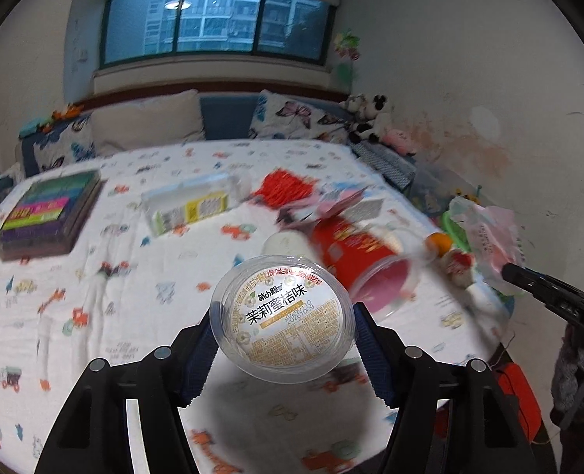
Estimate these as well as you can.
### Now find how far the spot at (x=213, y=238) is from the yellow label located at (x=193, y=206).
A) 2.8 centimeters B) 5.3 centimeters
B) 5.3 centimeters

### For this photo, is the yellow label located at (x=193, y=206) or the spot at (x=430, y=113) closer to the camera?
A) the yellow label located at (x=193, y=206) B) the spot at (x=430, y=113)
A) the yellow label located at (x=193, y=206)

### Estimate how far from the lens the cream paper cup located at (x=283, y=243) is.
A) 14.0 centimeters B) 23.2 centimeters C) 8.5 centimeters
B) 23.2 centimeters

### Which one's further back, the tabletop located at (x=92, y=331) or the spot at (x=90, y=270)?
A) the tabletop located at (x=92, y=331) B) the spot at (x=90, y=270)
B) the spot at (x=90, y=270)

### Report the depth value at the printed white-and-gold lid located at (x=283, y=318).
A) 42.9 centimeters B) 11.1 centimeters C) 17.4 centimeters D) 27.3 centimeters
B) 11.1 centimeters

